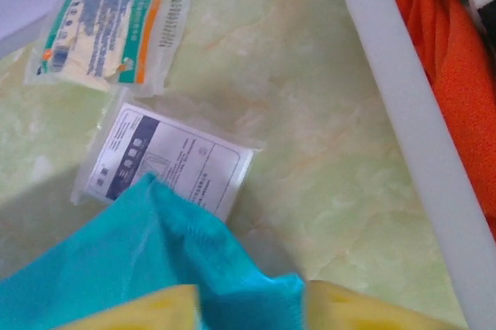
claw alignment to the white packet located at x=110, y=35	10.5 cm to the left, 5.1 cm up
